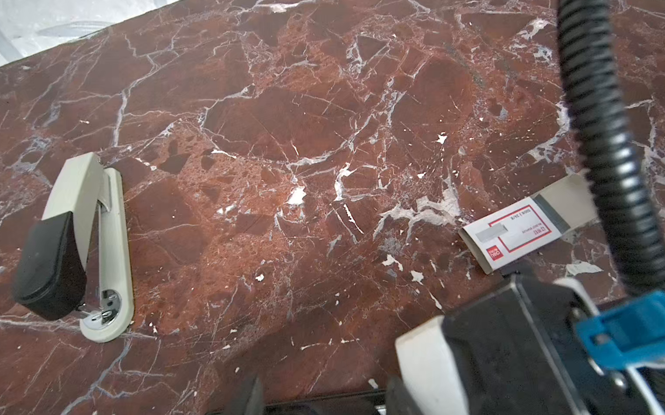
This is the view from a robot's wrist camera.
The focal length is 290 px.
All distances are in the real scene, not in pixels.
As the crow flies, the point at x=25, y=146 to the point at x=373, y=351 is 0.402 meters.
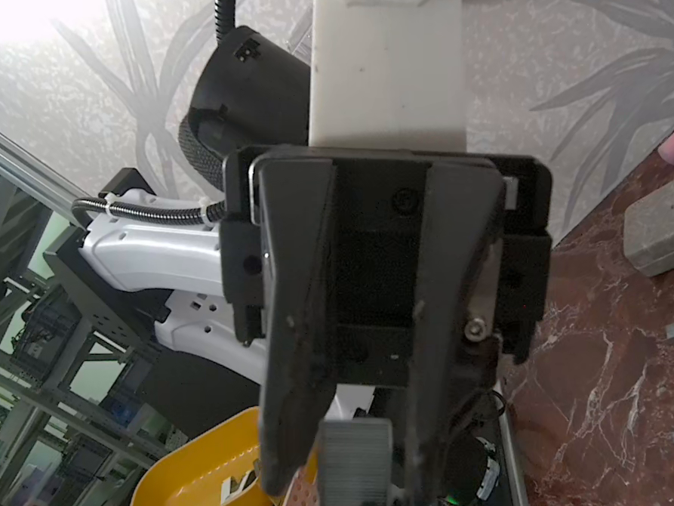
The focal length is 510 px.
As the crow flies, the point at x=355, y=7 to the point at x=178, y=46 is 0.618 meters.
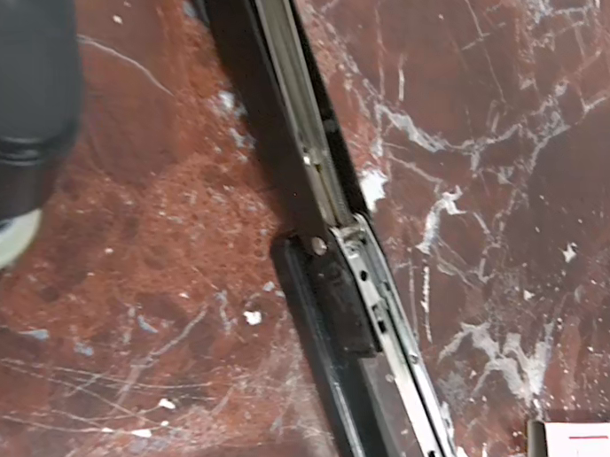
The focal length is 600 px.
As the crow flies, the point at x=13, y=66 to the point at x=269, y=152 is 0.114 meters.
